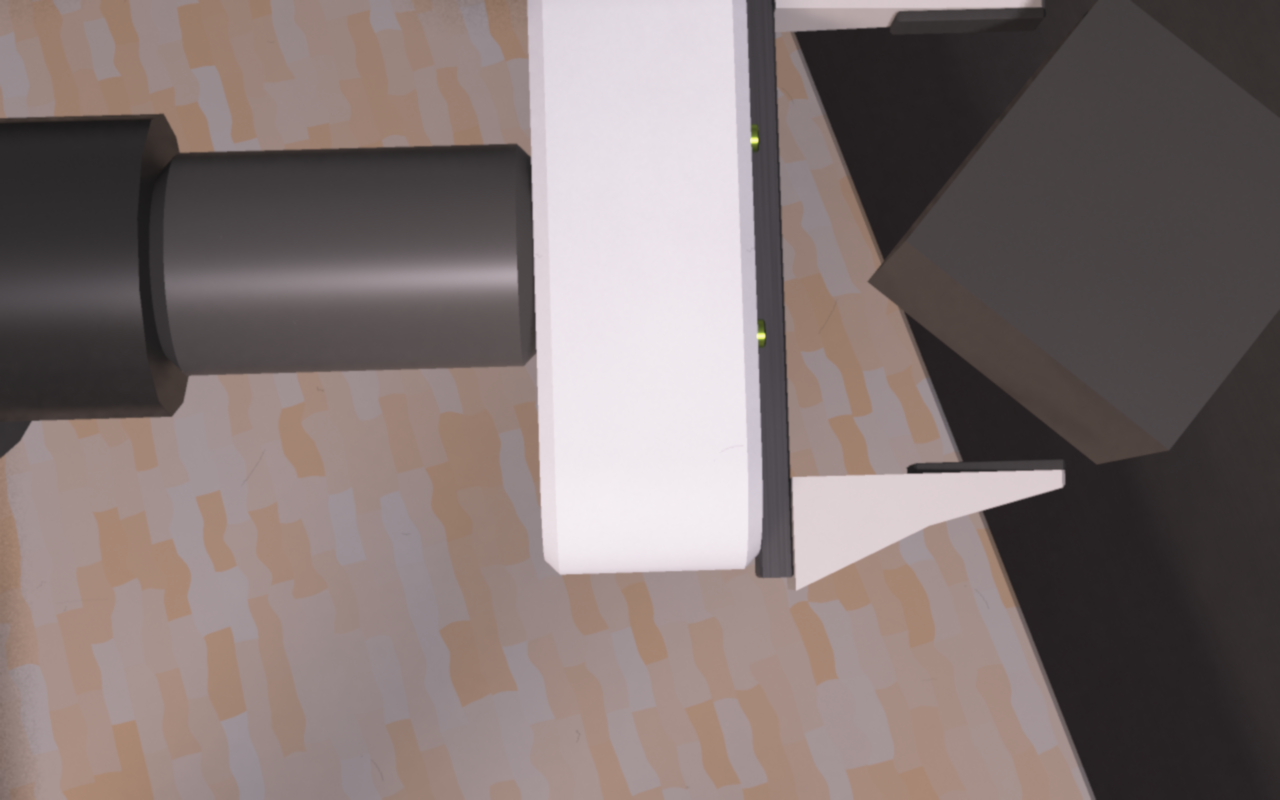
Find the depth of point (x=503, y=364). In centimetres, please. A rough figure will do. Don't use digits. Forty-one centimetres
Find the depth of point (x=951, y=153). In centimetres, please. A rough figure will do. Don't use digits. One hundred centimetres
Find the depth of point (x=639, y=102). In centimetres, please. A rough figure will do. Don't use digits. Thirty-nine centimetres
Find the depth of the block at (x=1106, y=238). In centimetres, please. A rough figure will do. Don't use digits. Thirty-nine centimetres
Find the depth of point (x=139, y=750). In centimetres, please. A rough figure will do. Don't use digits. Seventy-five centimetres
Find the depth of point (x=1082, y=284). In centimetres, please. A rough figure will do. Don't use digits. Thirty-eight centimetres
